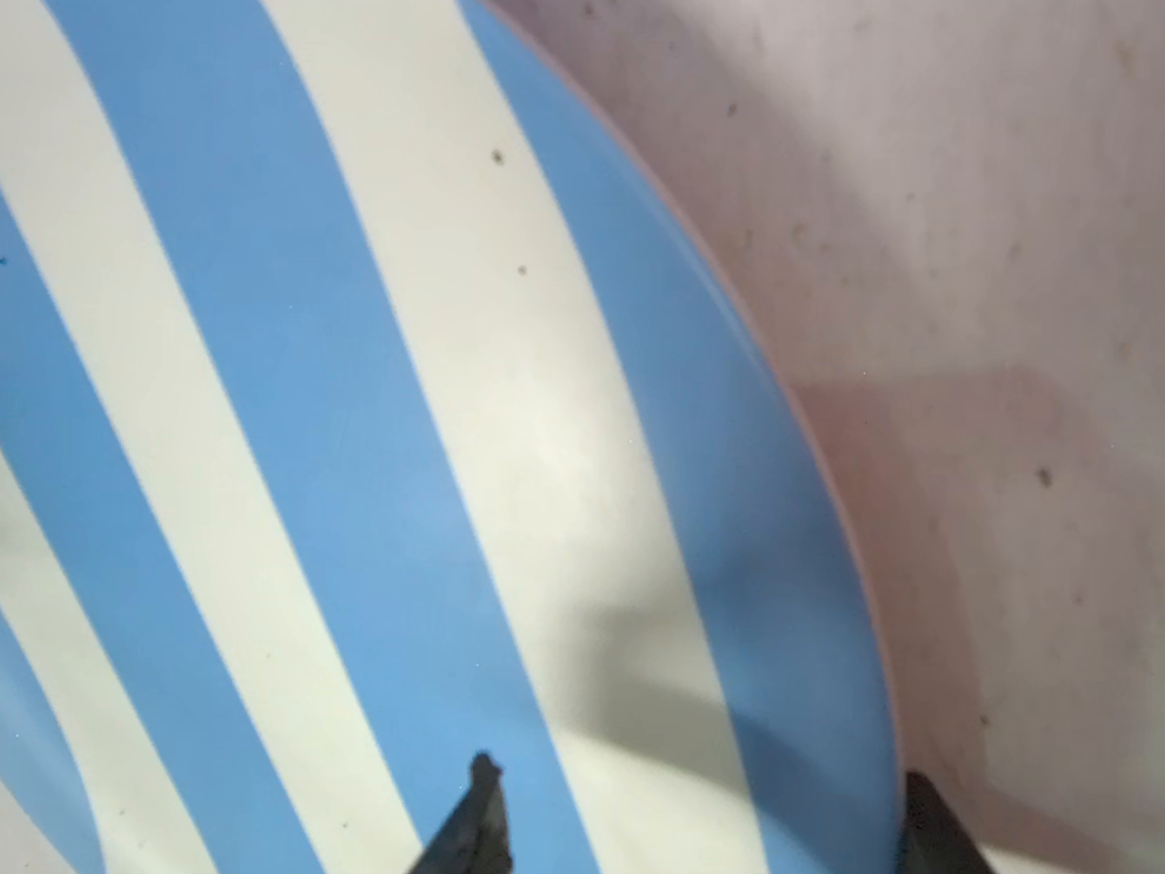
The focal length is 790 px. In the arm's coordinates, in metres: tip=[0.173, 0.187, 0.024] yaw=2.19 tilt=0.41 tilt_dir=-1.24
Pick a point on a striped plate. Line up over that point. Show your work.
Striped plate: pixel (294, 348)
Where the gripper would land: (705, 779)
Offset right in the picture ≈ -0.053 m
Offset up in the picture ≈ 0.048 m
Picture right, in the arm's axes = (cos(yaw), sin(yaw)) = (cos(2.19), sin(2.19)) = (-0.580, 0.814)
Picture up, in the arm's axes = (-sin(yaw), cos(yaw)) = (-0.814, -0.580)
Move = offset right · picture right + offset up · picture up = -0.053 · (-0.580, 0.814) + 0.048 · (-0.814, -0.580) = (-0.008, -0.071) m
New position = tip + move = (0.173, 0.187) + (-0.008, -0.071) = (0.165, 0.116) m
Distance to move = √((-0.008)² + (-0.071)²) = 0.071 m
Lined up to begin with (within 0.02 m)? 0.071 ≥ 0.02, so no
